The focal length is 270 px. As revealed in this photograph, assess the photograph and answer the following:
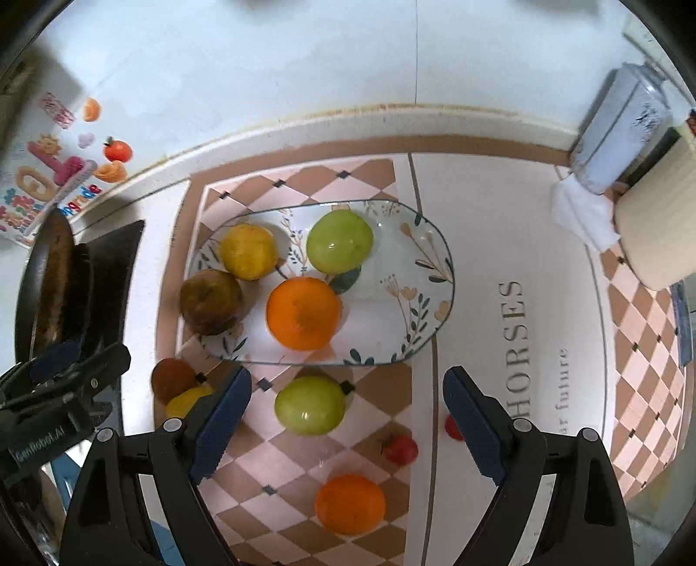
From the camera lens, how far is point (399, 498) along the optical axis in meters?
0.203

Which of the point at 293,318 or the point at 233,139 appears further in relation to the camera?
the point at 233,139

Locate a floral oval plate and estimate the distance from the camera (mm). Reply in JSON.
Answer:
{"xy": [418, 270], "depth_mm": 248}

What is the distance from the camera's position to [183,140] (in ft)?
0.948

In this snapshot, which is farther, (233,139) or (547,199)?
(233,139)

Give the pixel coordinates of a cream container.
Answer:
(657, 222)

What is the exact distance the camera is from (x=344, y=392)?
239 mm

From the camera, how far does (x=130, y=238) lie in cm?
33.9

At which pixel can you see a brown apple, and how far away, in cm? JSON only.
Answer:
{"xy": [212, 301], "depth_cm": 21.6}

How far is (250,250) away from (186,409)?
0.159 m

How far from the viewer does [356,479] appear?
7.54 inches

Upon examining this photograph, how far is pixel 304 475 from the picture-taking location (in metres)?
0.222

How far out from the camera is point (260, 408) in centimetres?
24.6

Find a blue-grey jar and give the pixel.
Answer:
(618,135)

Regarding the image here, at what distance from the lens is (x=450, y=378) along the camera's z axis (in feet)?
0.332

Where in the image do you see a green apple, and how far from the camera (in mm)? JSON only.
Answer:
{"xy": [340, 242], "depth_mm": 219}

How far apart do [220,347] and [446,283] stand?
0.737ft

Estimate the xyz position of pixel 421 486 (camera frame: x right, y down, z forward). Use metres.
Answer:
(0.072, 0.183, 0.204)

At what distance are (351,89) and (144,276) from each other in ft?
1.245

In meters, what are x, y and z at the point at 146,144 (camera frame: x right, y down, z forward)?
(-0.300, -0.227, 0.271)

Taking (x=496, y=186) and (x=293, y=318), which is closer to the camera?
(x=293, y=318)

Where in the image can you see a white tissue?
(581, 213)

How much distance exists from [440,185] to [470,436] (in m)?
0.276
